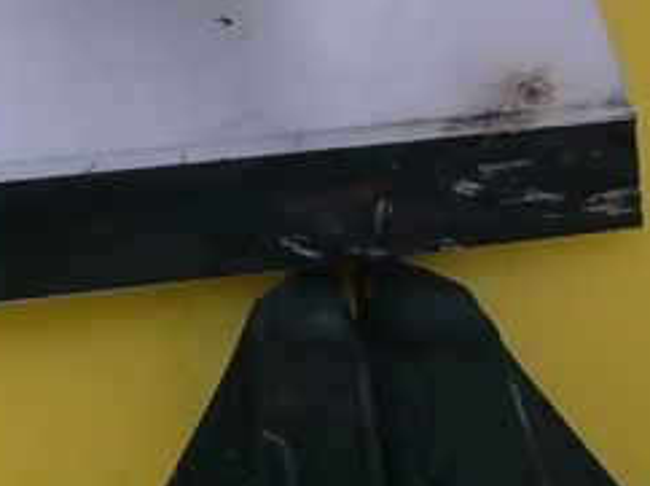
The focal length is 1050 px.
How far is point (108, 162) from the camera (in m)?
0.10
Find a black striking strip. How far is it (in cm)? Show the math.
Location: (183, 234)
Opposite edges: (190, 164), (203, 279)
Apparent span = √((203 - 190)² + (279 - 164)²) = 116 px
Real span ≈ 1.1 cm
Distance from the camera = focal length × real span / apparent span = 1050 × 1.1 / 116 = 10.0 cm
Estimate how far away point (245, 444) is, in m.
0.07
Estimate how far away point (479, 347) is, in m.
0.08
